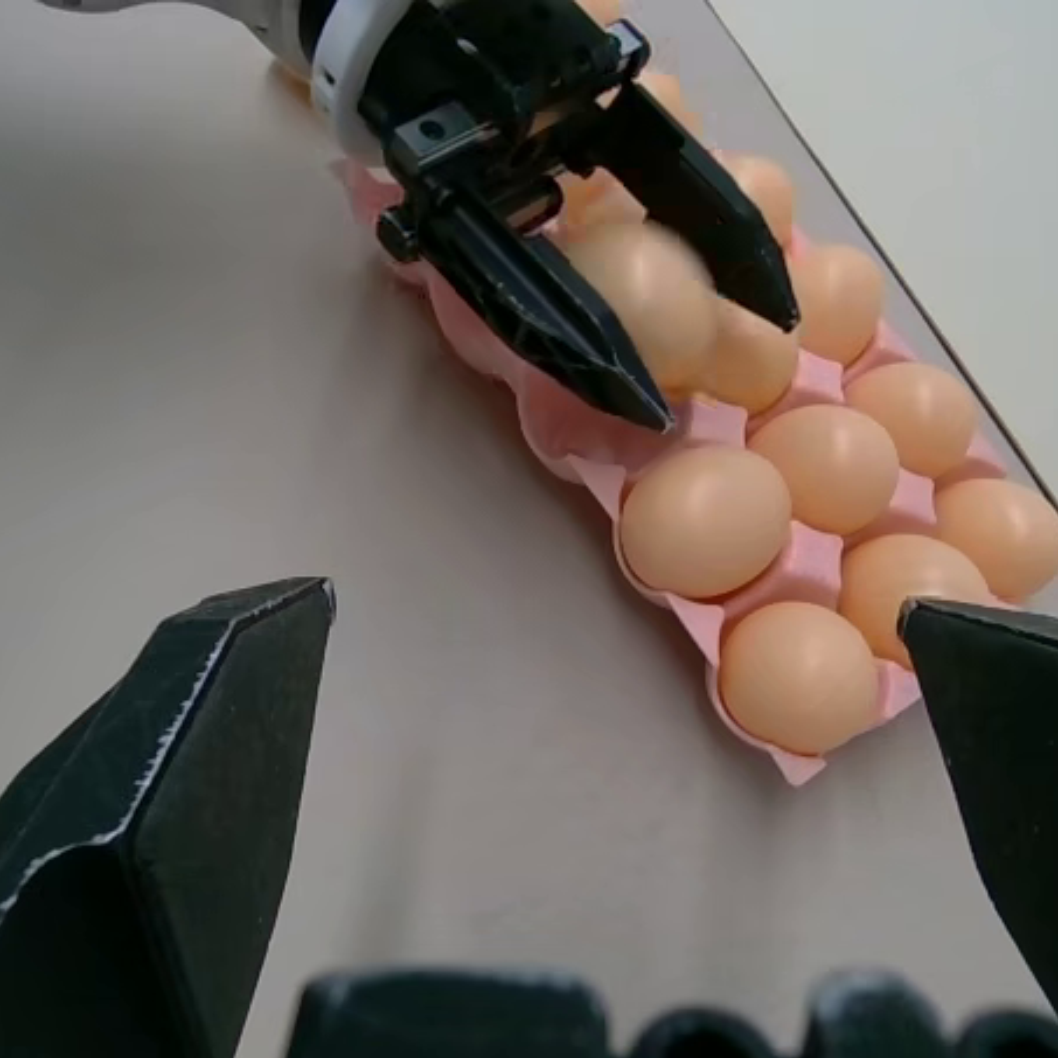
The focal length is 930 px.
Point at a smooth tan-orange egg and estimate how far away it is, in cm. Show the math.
Pixel: (704, 524)
Edge pixels: (620, 523), (788, 523)
Size in pixels = 788 - 620 = 168 px
Real size: about 4.4 cm
Distance from the camera = focal length * real size / size in pixels = 930 * 4.4 / 168 = 24.4 cm
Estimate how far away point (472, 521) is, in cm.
26.3
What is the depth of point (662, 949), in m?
0.217
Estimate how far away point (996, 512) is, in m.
0.270
